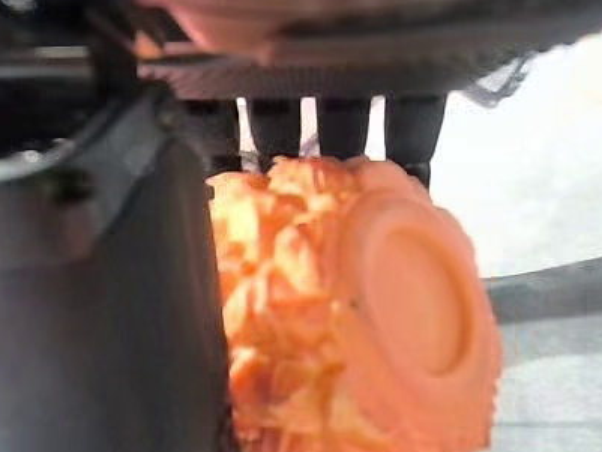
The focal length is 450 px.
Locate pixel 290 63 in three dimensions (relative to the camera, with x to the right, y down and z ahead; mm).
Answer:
(-1, -22, 61)

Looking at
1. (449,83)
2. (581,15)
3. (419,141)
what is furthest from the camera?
(419,141)

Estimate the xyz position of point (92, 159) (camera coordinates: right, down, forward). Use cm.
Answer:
(-2.2, -0.7, 4.8)

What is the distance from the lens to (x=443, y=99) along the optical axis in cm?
10.8

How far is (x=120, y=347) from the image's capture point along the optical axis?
0.181ft

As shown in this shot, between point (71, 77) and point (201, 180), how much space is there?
0.020 metres

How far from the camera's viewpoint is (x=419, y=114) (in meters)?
0.106

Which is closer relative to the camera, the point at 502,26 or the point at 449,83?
the point at 502,26

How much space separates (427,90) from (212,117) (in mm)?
55

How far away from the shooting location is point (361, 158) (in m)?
0.106

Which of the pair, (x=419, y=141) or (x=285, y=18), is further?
(x=419, y=141)

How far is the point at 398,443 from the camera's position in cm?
8.7

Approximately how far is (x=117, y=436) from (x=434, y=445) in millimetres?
63

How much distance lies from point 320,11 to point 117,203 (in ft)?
0.104

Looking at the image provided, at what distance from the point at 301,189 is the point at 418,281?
3.2 centimetres

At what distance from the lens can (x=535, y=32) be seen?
0.178ft

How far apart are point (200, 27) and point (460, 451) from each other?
0.094 meters

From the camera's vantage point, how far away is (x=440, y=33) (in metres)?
0.054

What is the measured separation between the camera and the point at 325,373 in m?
0.083

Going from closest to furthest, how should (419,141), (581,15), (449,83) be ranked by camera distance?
(581,15)
(449,83)
(419,141)

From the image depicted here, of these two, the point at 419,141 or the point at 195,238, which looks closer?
the point at 195,238

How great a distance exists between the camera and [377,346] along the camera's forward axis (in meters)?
0.087

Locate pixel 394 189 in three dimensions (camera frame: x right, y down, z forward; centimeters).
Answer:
(2.1, -0.8, 10.0)
